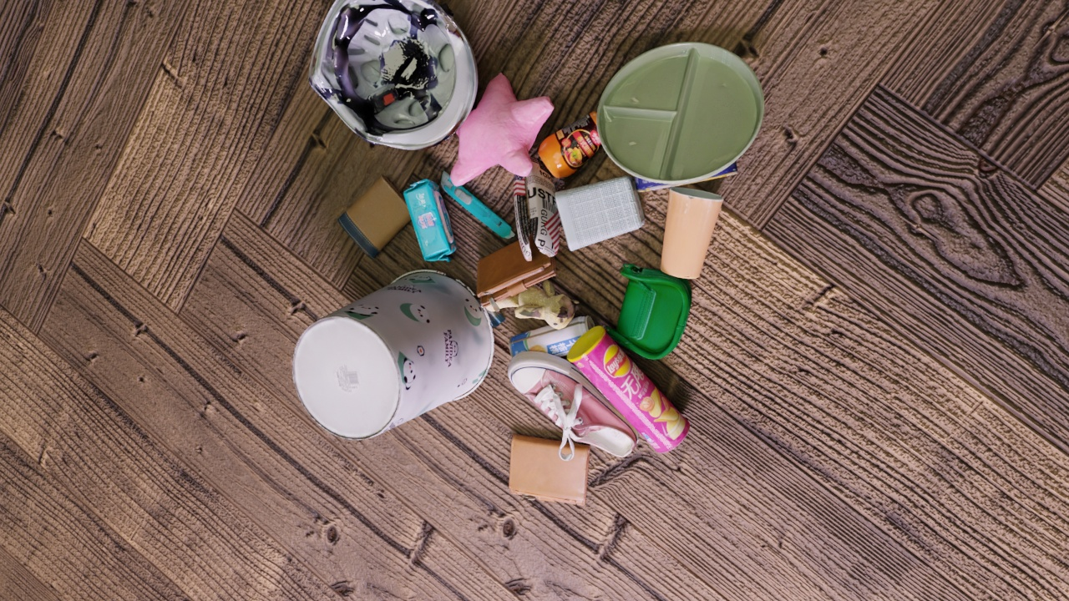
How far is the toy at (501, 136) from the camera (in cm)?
115.9
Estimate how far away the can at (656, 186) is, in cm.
110.4
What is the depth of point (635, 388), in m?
1.124
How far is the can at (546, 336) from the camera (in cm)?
121.7
